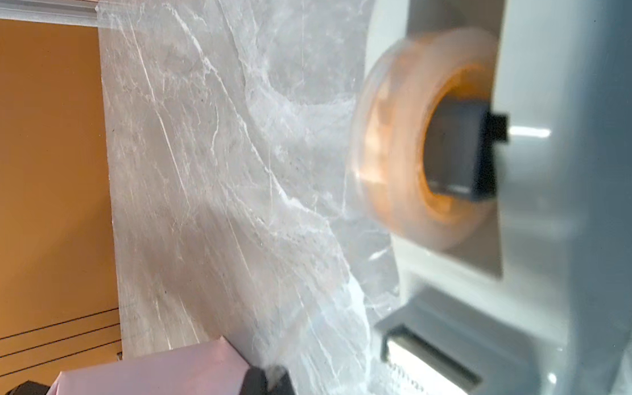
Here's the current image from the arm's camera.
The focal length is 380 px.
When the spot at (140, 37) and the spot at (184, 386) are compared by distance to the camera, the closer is the spot at (184, 386).
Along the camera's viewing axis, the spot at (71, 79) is 72.9 centimeters out.
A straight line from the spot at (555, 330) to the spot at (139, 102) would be 51.1 centimeters long.
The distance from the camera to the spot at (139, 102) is 48.7 centimeters.
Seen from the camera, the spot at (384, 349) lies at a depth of 11.9 centimeters.
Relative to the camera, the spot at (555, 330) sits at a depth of 9.6 centimeters.
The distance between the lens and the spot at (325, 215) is 20.5 centimeters.
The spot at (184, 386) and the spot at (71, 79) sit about 71.4 centimeters from each other.
